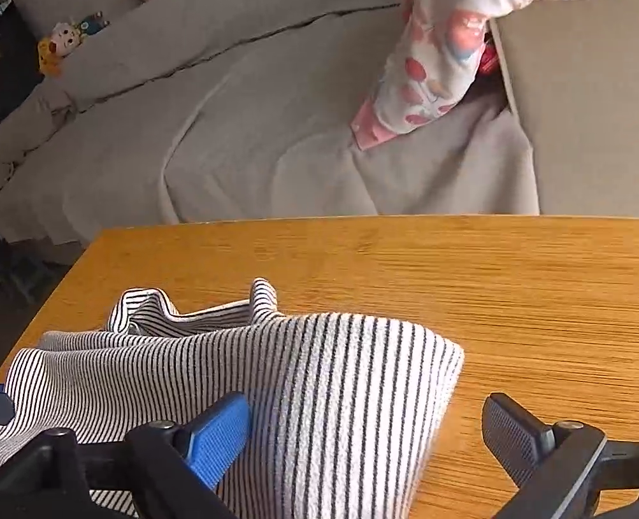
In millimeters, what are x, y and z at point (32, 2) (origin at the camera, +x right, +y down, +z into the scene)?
(-1550, -1377, 1918)

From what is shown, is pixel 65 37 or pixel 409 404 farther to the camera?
pixel 65 37

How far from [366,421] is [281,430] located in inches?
1.04

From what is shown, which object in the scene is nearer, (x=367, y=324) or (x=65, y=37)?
(x=367, y=324)

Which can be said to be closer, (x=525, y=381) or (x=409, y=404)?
(x=409, y=404)

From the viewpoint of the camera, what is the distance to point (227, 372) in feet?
0.561

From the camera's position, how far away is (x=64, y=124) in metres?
1.895

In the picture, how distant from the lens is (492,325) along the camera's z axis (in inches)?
7.81

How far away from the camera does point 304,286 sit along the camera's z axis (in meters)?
0.270

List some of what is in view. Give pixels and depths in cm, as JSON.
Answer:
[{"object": "grey-covered sofa", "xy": [263, 48], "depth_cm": 97.6}, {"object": "wooden table", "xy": [580, 304], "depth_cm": 18.5}]

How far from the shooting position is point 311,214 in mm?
636

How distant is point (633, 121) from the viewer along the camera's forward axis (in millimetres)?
370

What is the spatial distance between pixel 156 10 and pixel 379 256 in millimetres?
1525

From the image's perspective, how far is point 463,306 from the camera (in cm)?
21.3

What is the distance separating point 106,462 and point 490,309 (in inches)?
6.78

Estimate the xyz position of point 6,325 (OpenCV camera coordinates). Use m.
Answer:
(-1.365, 0.257, 1.730)

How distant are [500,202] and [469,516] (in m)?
0.392

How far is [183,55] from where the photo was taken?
4.685 ft
